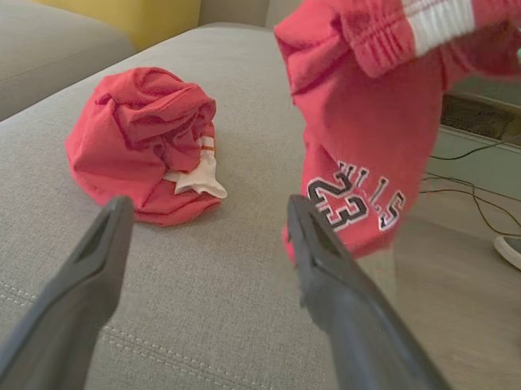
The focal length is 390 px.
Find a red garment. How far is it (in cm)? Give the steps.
Location: (143, 126)
Edges: (137, 68), (145, 221)
Size in the image = sqrt((145 - 137)**2 + (221 - 68)**2) = 153 px
Actual size ~ 13.8 cm
Depth = focal length * actual size / size in the image = 390 * 13.8 / 153 = 35.2 cm
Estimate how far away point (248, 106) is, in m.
0.616
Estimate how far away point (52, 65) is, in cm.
78.1
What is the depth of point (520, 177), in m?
1.257
